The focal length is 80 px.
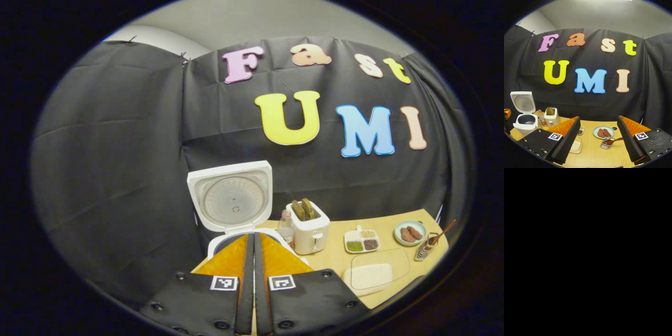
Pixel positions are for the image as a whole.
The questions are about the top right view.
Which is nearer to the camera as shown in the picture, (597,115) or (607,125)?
(607,125)

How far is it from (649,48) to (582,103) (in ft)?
3.88

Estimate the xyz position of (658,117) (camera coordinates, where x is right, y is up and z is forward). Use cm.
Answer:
(77.2, -43.5, 48.2)

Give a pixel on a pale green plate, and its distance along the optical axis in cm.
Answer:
(603, 132), 52.9 cm

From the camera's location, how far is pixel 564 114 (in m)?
0.87

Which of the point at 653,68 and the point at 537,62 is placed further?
the point at 537,62

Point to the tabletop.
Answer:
(593,154)

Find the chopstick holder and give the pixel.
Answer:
[604,146]

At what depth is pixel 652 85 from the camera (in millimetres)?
629

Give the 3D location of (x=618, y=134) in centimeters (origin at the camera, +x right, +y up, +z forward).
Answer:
(25.8, -51.8, 50.4)

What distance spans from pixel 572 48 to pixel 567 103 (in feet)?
2.42

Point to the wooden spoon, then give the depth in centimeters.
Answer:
[615,140], 33.9 centimeters

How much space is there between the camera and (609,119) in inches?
33.24

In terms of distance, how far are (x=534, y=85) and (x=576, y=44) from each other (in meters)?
0.77

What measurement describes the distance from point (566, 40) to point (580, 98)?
0.84 m

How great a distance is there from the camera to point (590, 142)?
0.43 meters

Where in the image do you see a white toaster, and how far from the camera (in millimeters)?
(552, 118), 537 millimeters

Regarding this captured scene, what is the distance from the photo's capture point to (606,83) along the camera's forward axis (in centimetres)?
81.8

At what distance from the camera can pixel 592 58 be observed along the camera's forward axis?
0.80m

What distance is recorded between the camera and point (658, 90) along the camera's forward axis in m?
0.56

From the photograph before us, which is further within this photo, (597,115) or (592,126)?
(597,115)

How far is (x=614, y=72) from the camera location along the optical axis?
800mm
